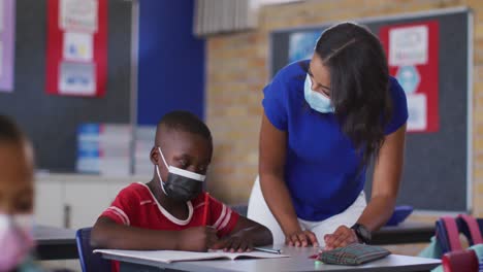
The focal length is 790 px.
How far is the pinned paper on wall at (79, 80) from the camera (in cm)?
561.7
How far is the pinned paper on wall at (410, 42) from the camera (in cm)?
497.3
